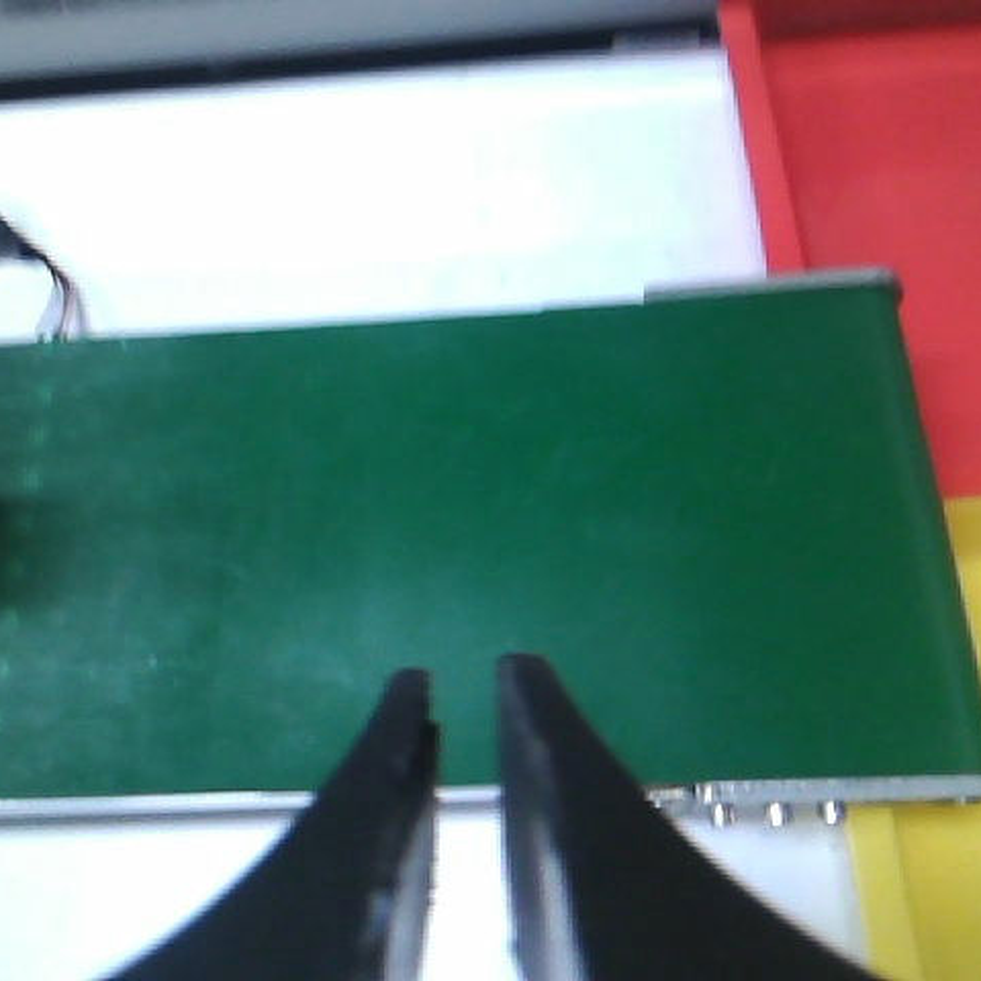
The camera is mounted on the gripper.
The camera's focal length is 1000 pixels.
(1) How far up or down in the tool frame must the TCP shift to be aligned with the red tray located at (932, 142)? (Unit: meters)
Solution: It's 0.050 m up in the gripper's frame.
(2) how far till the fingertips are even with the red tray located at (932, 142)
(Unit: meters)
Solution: Roughly 0.333 m ahead of the tips.
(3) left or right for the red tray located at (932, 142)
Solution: Confirmed: right.
